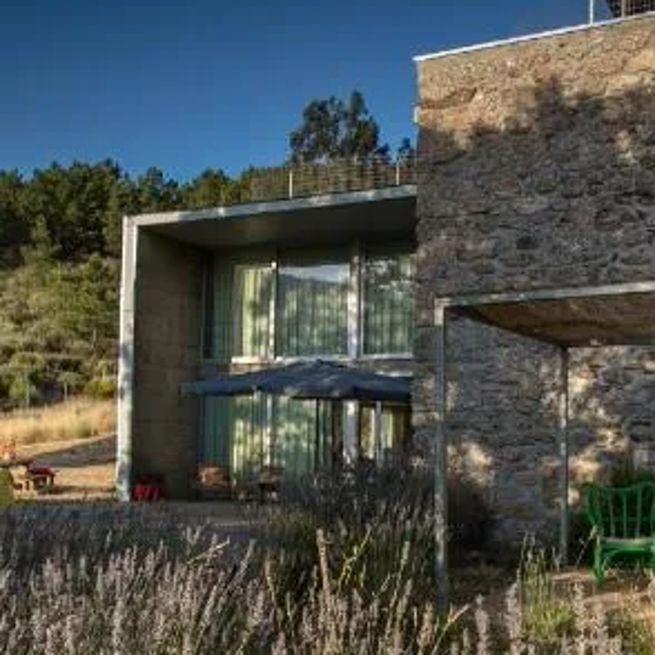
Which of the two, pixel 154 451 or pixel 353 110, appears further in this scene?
pixel 353 110

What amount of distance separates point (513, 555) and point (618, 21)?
5.75 metres

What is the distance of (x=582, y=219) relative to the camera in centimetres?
1070

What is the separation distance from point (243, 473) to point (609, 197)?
8.27 meters

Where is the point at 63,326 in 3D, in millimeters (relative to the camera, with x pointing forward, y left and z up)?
(34039, 8547, -49)

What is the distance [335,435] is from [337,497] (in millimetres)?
9291

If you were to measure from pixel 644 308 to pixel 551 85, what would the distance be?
202 inches

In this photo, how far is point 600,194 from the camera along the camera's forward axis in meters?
10.7

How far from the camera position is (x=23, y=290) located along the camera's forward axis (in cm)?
3970

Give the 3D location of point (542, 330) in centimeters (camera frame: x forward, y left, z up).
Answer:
(820, -176, -3)

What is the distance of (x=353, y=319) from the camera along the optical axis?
54.1 feet

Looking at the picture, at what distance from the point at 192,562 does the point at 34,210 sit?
4351 cm

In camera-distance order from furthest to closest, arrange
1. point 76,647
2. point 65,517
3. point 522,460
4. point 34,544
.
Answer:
point 522,460
point 65,517
point 34,544
point 76,647

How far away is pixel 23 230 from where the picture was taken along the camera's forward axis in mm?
47136

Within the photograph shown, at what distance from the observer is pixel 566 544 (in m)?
9.58

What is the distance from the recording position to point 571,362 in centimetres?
1069

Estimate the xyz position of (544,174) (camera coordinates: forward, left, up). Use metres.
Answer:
(10.99, -2.36, 1.64)

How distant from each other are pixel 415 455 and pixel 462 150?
13.1 feet

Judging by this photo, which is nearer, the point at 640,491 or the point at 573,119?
the point at 640,491

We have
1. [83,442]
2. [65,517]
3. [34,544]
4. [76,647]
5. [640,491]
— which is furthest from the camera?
[83,442]

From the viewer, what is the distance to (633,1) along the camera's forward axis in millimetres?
12658

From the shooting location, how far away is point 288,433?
1627cm

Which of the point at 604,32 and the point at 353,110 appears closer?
the point at 604,32
